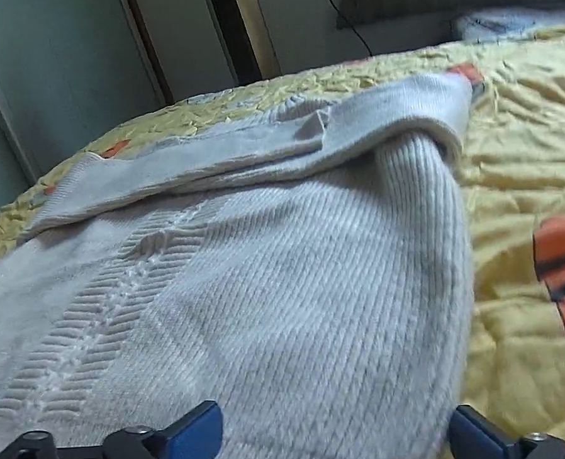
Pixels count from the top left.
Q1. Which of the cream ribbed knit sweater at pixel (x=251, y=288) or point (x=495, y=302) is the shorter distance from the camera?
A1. Point (x=495, y=302).

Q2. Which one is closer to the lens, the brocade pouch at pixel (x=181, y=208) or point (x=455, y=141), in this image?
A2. Not in the image.

